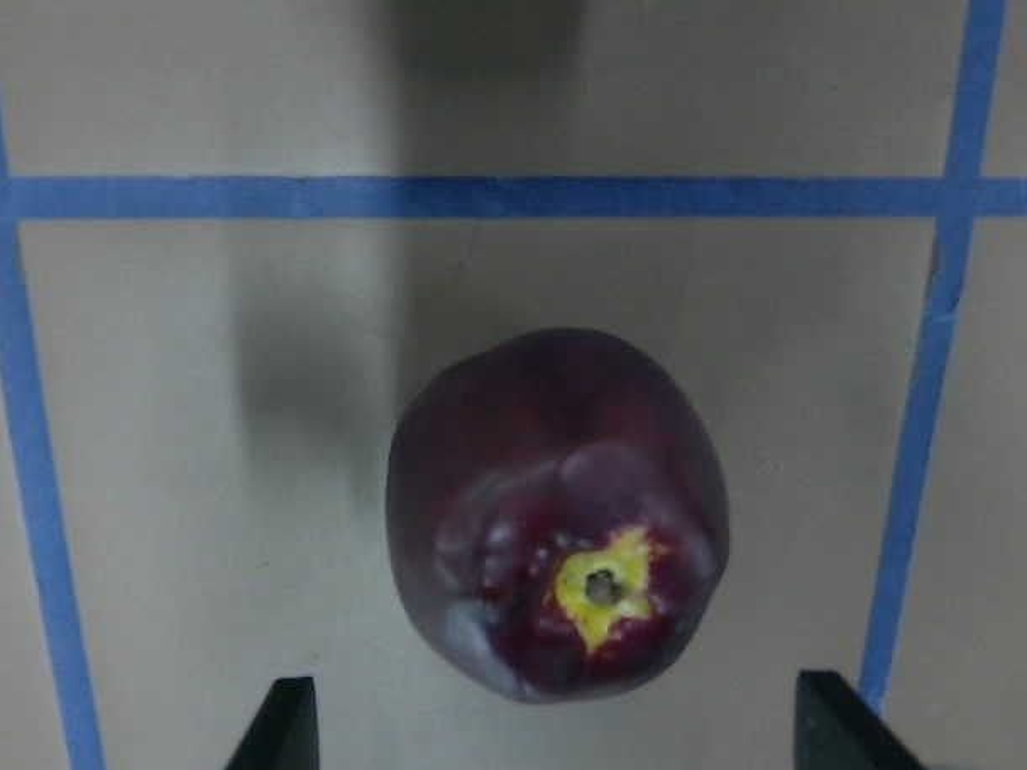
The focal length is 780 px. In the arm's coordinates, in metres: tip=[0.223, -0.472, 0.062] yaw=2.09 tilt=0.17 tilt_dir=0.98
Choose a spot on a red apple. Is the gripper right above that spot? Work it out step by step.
Red apple: at (559, 537)
Spot straight below the gripper: (551, 690)
Gap right in the image ≈ 0.001 m
Gap up in the image ≈ 0.033 m
Image right, in the arm's axes = (cos(yaw), sin(yaw)) = (cos(2.09), sin(2.09)) = (-0.496, 0.868)
Image up, in the arm's axes = (-sin(yaw), cos(yaw)) = (-0.868, -0.496)
Move = gap right × image right + gap up × image up = 0.001 × (-0.496, 0.868) + 0.033 × (-0.868, -0.496) = (-0.029, -0.015) m
Goal = tip + move = (0.223, -0.472) + (-0.029, -0.015) = (0.194, -0.487) m
Distance to move = √((-0.029)² + (-0.015)²) = 0.033 m
Lined up (within 0.02 m)? 0.033 ≥ 0.02, so no
